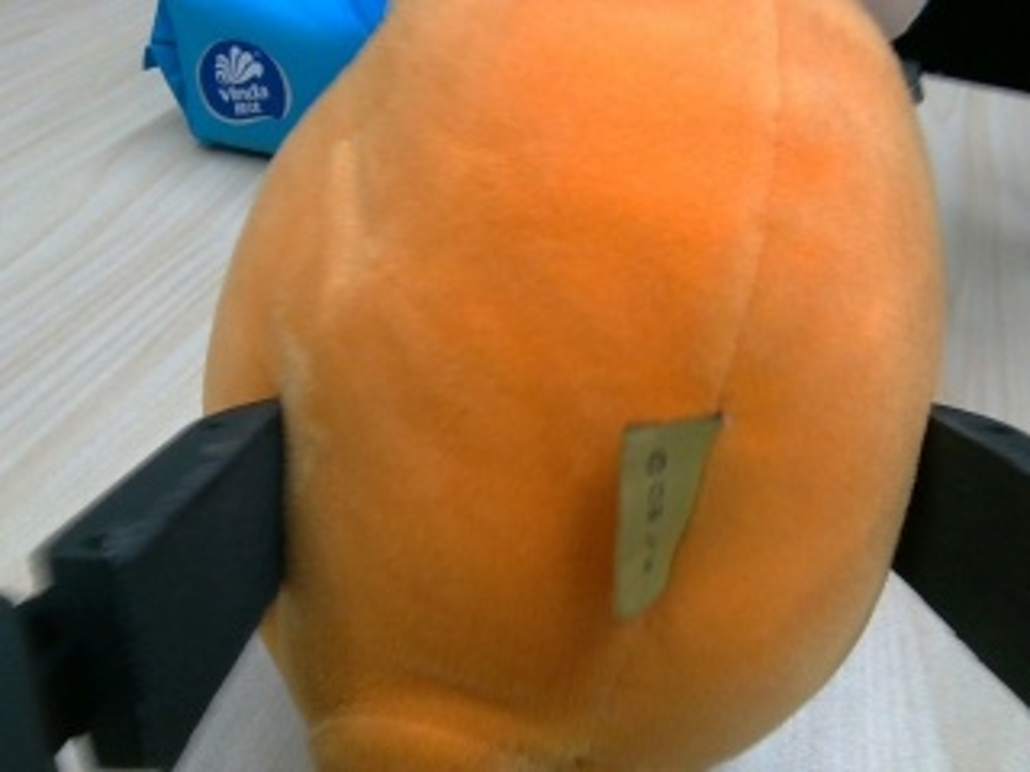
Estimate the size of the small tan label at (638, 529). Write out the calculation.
True size ≈ 1.8 cm
Edge pixels: (615, 601), (674, 424)
Apparent size = √((674 - 615)² + (601 - 424)²) = 187 px
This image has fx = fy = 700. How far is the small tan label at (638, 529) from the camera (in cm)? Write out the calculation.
Distance = focal length · true size / apparent size = 700 · 1.8 / 187 = 6.7 cm
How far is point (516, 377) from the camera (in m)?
0.065
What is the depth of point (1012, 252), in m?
0.255
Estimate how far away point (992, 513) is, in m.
0.073
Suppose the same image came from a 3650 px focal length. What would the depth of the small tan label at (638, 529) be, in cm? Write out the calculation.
Distance = focal length · true size / apparent size = 3650 · 1.8 / 187 = 35.1 cm
